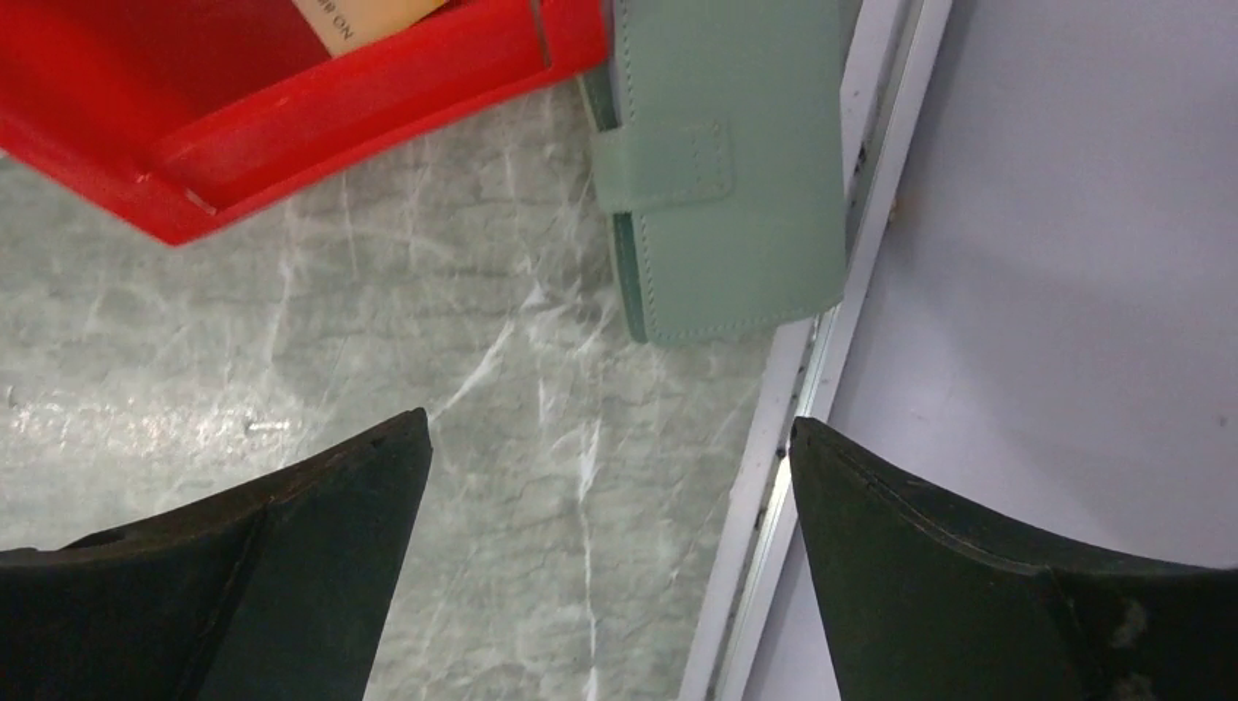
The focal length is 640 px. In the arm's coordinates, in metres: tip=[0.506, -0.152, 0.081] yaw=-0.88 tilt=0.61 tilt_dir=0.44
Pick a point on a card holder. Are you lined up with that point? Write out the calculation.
Card holder: at (711, 98)
Where the gripper would land, going straight down: (580, 347)
Offset right in the image: about 0.034 m
Offset up in the image: about 0.077 m
Image right, in the arm's axes = (cos(yaw), sin(yaw)) = (cos(-0.88), sin(-0.88)) = (0.637, -0.771)
Image up, in the arm's axes = (-sin(yaw), cos(yaw)) = (0.771, 0.637)
Move = offset right * image right + offset up * image up = 0.034 * (0.637, -0.771) + 0.077 * (0.771, 0.637) = (0.081, 0.023) m
Target = tip + move = (0.506, -0.152) + (0.081, 0.023) = (0.587, -0.129) m
Length of the move = sqrt(0.081^2 + 0.023^2) = 0.084 m
Lined up (within 0.02 m)? 0.084 >= 0.02, so no
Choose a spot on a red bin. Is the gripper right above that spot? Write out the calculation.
Red bin: at (183, 105)
Where the gripper would land, going straight down: (580, 347)
Offset right in the image: about -0.104 m
Offset up in the image: about 0.075 m
Image right, in the arm's axes = (cos(yaw), sin(yaw)) = (cos(-0.88), sin(-0.88)) = (0.637, -0.771)
Image up, in the arm's axes = (-sin(yaw), cos(yaw)) = (0.771, 0.637)
Move = offset right * image right + offset up * image up = -0.104 * (0.637, -0.771) + 0.075 * (0.771, 0.637) = (-0.008, 0.128) m
Target = tip + move = (0.506, -0.152) + (-0.008, 0.128) = (0.498, -0.024) m
Length of the move = sqrt((-0.008)^2 + 0.128^2) = 0.128 m
Lined up (within 0.02 m)? 0.128 >= 0.02, so no
